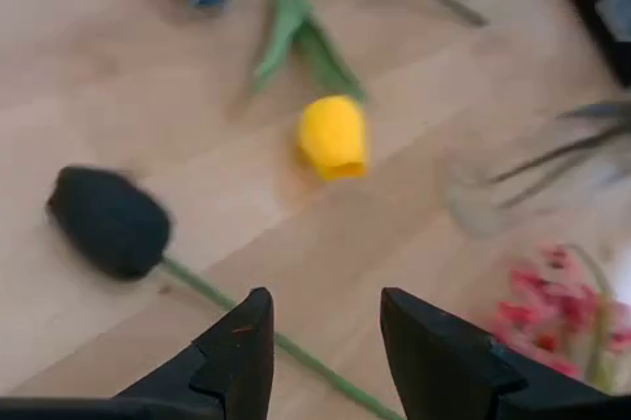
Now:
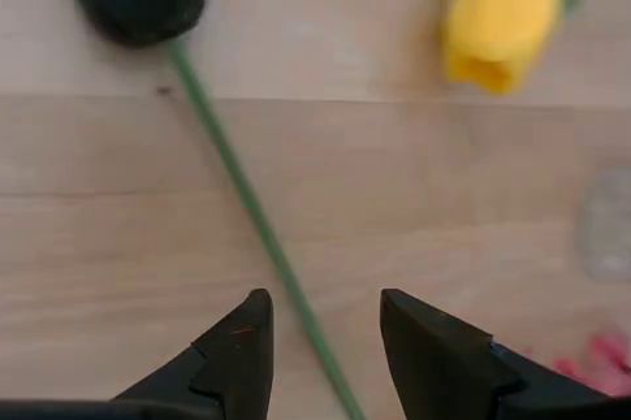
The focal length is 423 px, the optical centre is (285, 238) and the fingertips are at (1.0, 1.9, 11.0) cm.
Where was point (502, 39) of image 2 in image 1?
[342, 148]
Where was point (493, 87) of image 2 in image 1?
[354, 172]
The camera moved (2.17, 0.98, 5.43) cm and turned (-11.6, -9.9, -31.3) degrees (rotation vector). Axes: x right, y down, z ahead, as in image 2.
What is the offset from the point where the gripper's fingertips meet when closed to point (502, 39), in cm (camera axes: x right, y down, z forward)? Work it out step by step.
Same point in image 1: (342, 148)
Lens distortion: small
Without the rotation = (342, 148) rotated by (11.6, 9.9, 31.3) degrees = (489, 120)
Disparity in y = 120 - 39 = 81 px
Pixels from centre = 120 - 238 = -118 px
Depth = (focal length · move down - pixels from centre · move ahead) / disparity = (423 · 0.98 - (-118) · 5.43) / 81 = (414.54 - (-640.74)) / 81 = 1055.28 / 81 = 13.0 cm
Right of the camera ≈ 6.7 cm
Down from the camera ≈ -6.3 cm
Offset = (right, down, depth) - fingertips = (6.7, -6.3, 13.0) - (1.0, 1.9, 11.0) = (5.7, -8.2, 2.0) cm
Would the fingertips close on that exact spot? no
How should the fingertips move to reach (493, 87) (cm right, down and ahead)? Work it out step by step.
Same point in image 1: (354, 172)
Lens distortion: small
Without the rotation = (354, 172) rotated by (11.6, 9.9, 31.3) degrees = (485, 151)
Disparity in y = 151 - 87 = 64 px
Pixels from centre = 151 - 238 = -87 px
Depth = (focal length · move down - pixels from centre · move ahead) / disparity = (423 · 0.98 - (-87) · 5.43) / 64 = (414.54 - (-472.41)) / 64 = 886.95 / 64 = 13.9 cm
Right of the camera = (x - centre x) · depth / focal length = (493 - 285) · 13.9 / 423 = 6.8 cm
Down from the camera = (y - centre y) · depth / focal length = (87 - 238) · 13.9 / 423 = -5.0 cm
Offset = (right, down, depth) - fingertips = (6.8, -5.0, 13.9) - (1.0, 1.9, 11.0) = (5.8, -6.9, 2.9) cm
Would the fingertips close on that exact spot? no
